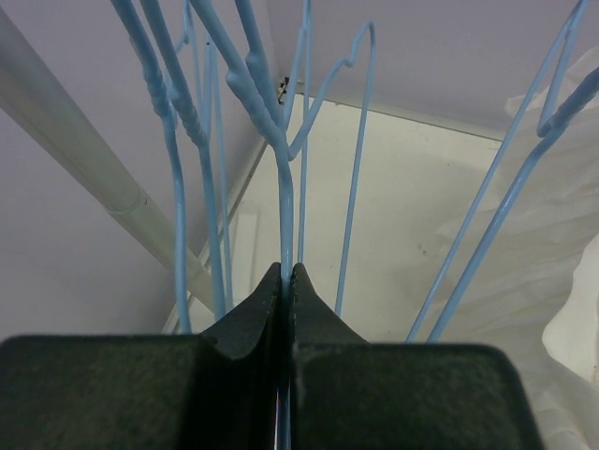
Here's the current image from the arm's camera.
Input: Would pixel [122, 48] be more than 20 cm from the camera in this shot? True or false?
Output: True.
Input: For the log: distance between pixel [122, 48] and pixel [364, 241]?
Output: It comes to 39.8 cm.
Input: Is pixel [512, 57] nearer the camera than pixel [416, 160] is? True or false?
Output: True.
